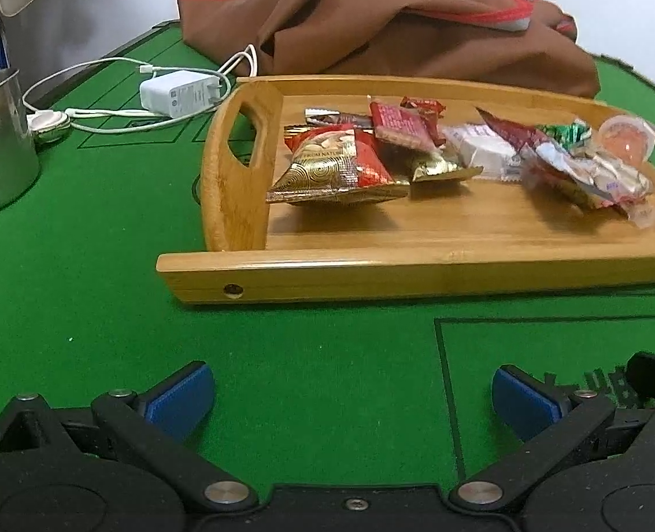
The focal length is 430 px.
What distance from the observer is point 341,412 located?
0.505 feet

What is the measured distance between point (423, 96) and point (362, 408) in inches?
12.23

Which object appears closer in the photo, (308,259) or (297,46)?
(308,259)

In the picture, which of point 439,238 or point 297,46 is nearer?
point 439,238

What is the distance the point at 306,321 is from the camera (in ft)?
0.612

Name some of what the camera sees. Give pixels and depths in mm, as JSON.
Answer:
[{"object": "wooden tray", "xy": [451, 277], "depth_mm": 183}, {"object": "brown cloth bag", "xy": [393, 37], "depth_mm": 352}, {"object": "pink jelly cup", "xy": [628, 139], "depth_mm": 267}]

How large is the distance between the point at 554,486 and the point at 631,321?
0.580ft

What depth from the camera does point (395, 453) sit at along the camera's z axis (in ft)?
0.462

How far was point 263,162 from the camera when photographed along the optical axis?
0.259m

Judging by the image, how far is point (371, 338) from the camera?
0.180m

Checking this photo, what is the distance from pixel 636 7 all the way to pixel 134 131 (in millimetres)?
1021

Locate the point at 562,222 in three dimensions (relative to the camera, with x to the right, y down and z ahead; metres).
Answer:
(0.140, -0.026, 0.229)

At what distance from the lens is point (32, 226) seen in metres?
0.242

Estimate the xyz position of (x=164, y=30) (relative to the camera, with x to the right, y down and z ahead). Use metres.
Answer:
(-0.323, -0.452, 0.704)

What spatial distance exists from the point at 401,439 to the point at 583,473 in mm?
94

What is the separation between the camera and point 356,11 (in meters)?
0.329

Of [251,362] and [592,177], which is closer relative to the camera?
[251,362]

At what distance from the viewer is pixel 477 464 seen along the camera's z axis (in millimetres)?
136
